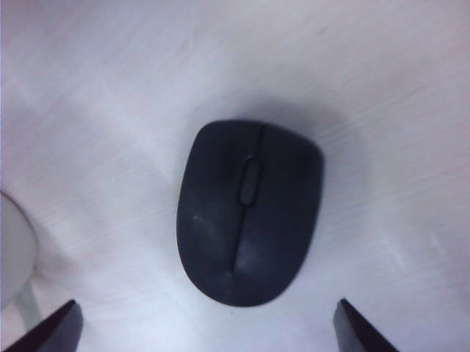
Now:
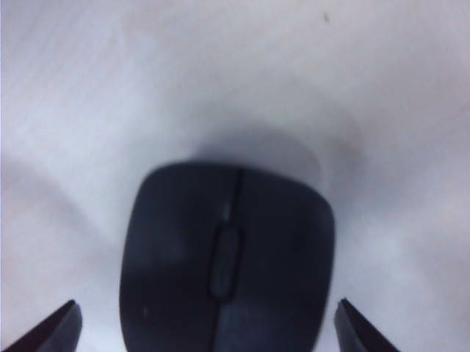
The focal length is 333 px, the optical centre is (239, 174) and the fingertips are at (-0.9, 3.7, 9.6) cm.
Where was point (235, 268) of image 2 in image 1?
[256, 187]
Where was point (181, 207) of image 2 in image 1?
[222, 148]
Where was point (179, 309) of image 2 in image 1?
[217, 217]
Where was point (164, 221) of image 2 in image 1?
[211, 157]
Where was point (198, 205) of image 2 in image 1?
[234, 147]
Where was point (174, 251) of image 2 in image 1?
[216, 177]
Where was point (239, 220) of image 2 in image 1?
[260, 156]
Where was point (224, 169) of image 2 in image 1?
[252, 123]
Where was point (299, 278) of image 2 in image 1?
[297, 200]
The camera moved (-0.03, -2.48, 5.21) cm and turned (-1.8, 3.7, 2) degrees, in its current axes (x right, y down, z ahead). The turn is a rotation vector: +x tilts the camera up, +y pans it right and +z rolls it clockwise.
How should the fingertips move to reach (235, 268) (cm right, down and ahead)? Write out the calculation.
In image 1: (256, 187)
Lens distortion: small
Without the rotation = (256, 187) rotated by (1.8, -3.7, -2) degrees = (235, 176)
Disparity in y = 176 - 268 = -92 px
Pixels from centre = 176 - 174 = 2 px
Depth = (focal length × move down - pixels from centre × move ahead) / disparity = (333 × (-2.48) - 2 × 5.21) / (-92) = (-825.84 - 10.42) / (-92) = -836.26 / (-92) = 9.1 cm
Right of the camera = (x - centre x) × depth / focal length = (235 - 239) × 9.1 / 333 = -0.1 cm
Down from the camera = (y - centre y) × depth / focal length = (268 - 174) × 9.1 / 333 = 2.6 cm
Offset = (right, down, depth) - fingertips = (-0.1, 2.6, 9.1) - (-0.9, 3.7, 9.6) = (0.8, -1.1, -0.5) cm
Between the fingers? maybe
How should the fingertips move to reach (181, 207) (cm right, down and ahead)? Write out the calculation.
In image 1: (222, 148)
Lens distortion: small
Without the rotation = (222, 148) rotated by (1.8, -3.7, -2) degrees = (199, 138)
Disparity in y = 138 - 207 = -69 px
Pixels from centre = 138 - 174 = -36 px
Depth = (focal length × move down - pixels from centre × move ahead) / disparity = (333 × (-2.48) - (-36) × 5.21) / (-69) = (-825.84 - (-187.56)) / (-69) = -638.28 / (-69) = 9.3 cm
Right of the camera = (x - centre x) × depth / focal length = (181 - 239) × 9.3 / 333 = -1.6 cm
Down from the camera = (y - centre y) × depth / focal length = (207 - 174) × 9.3 / 333 = 0.9 cm
Offset = (right, down, depth) - fingertips = (-1.6, 0.9, 9.3) - (-0.9, 3.7, 9.6) = (-0.7, -2.8, -0.3) cm
Between the fingers? no
